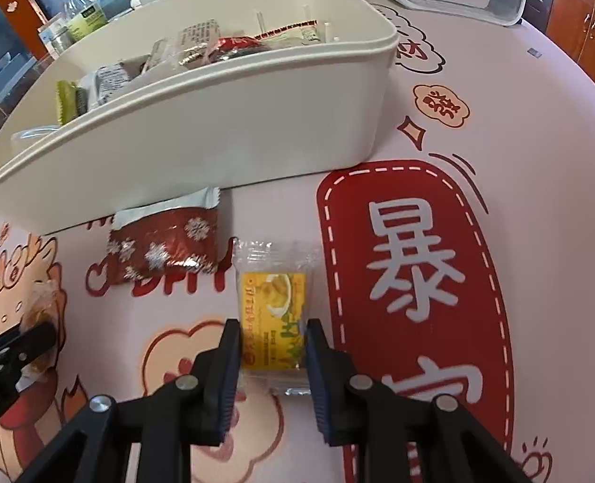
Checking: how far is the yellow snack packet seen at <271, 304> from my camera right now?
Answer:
113 mm from the camera.
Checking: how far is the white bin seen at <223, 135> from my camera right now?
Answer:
131 mm from the camera.
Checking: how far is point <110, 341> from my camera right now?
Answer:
142 mm from the camera.
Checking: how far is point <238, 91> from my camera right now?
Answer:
108 mm from the camera.
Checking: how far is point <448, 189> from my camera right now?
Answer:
161 mm from the camera.
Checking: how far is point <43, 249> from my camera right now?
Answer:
182 mm from the camera.
